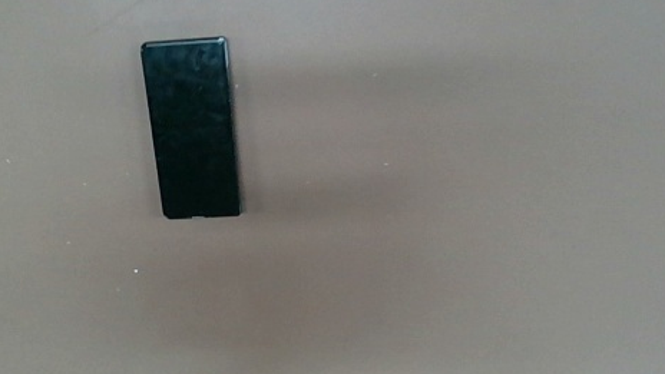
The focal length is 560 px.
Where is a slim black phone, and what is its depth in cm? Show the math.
Pixel: (188, 79)
Edge pixels: (183, 40), (199, 216)
Size in pixels = √((199 - 183)² + (216 - 40)²) = 177 px
Real size ≈ 15.5 cm
Distance from the camera = focal length · real size / size in pixels = 560 · 15.5 / 177 = 49.0 cm
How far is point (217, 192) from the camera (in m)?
0.502
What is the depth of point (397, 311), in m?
0.555
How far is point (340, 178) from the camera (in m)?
0.503
